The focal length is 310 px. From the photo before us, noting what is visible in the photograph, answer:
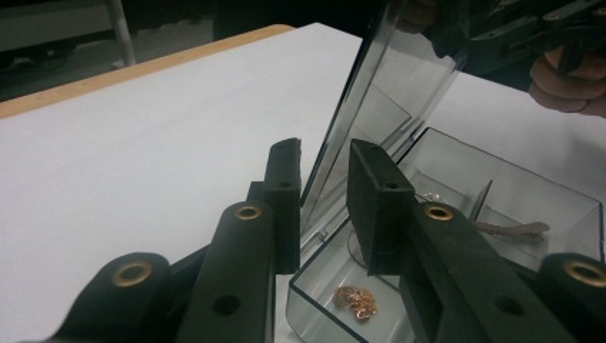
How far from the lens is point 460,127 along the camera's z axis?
0.35m

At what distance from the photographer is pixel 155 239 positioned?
198 millimetres

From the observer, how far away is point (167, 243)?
0.644 feet

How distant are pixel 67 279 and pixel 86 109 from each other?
0.612ft

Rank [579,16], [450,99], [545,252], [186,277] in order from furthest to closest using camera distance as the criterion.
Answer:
[450,99]
[545,252]
[579,16]
[186,277]

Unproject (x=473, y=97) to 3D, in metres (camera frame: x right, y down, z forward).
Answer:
(0.227, -0.099, 0.411)

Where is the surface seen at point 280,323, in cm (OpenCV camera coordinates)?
(-1.2, 8.2, 16.7)

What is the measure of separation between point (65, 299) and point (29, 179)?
0.11 meters

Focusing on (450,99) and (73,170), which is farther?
(450,99)

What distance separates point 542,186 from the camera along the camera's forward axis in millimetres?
219

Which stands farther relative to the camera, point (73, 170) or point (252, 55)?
point (252, 55)

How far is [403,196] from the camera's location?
0.07m

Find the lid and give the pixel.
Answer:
[386, 92]

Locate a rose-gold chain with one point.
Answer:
(355, 300)

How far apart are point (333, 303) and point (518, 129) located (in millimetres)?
323

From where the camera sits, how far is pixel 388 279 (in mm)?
192

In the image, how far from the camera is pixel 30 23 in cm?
127.4

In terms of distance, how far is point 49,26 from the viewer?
1320 millimetres
